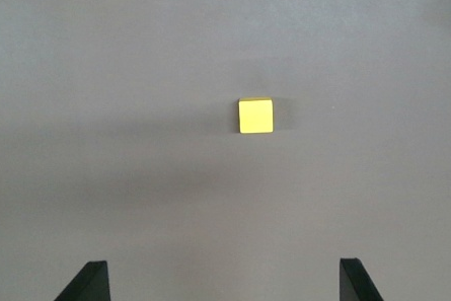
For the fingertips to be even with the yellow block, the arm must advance 447 mm.
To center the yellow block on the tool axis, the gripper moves 23 mm right and 30 mm up.
